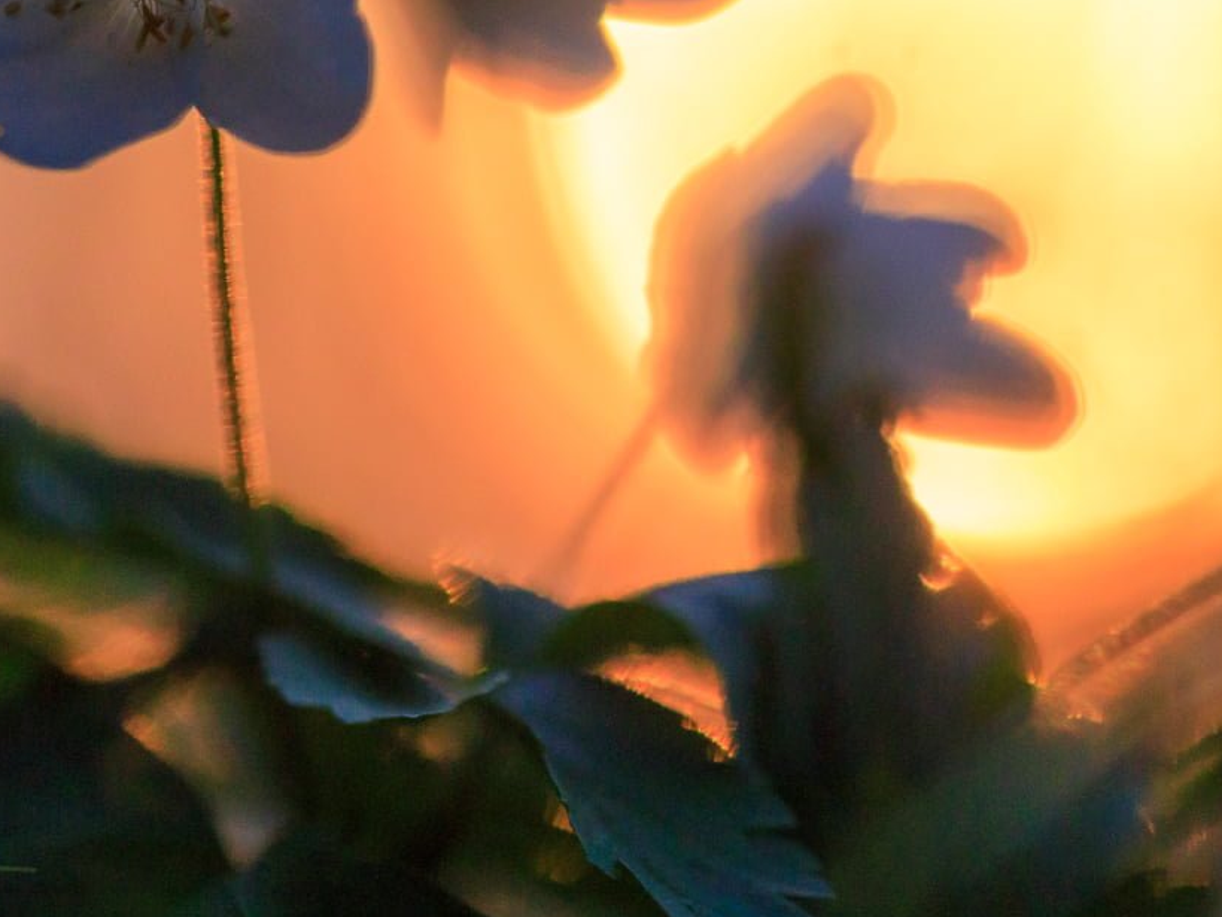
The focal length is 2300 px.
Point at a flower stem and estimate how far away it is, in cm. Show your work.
Pixel: (230, 343)
Edge pixels: (206, 121), (260, 580)
Span in pixels = √((260 - 206)² + (580 - 121)²) = 462 px
Actual span ≈ 2.6 cm
Distance = focal length · actual span / span in pixels = 2300 · 2.6 / 462 = 12.9 cm
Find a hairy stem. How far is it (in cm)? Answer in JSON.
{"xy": [1181, 607], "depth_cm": 13.4}
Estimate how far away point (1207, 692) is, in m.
0.13
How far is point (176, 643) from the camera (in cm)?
13.4
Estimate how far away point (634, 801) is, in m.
0.12
